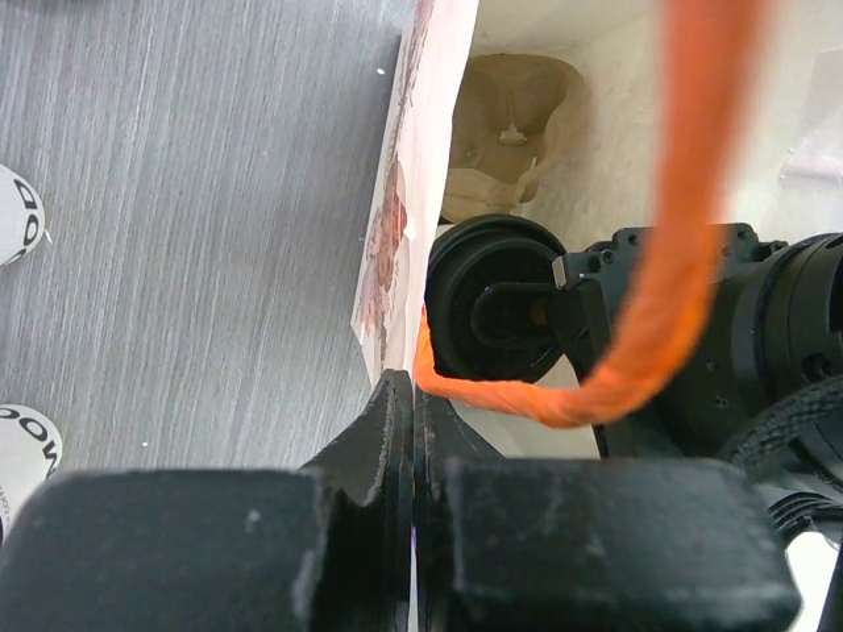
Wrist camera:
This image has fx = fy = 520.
What's the distance between the gripper's fingertips and the black-lidded takeout coffee cup located at column 481, row 296? In inches, please.
Around 3.7 inches to the black-lidded takeout coffee cup located at column 481, row 296.
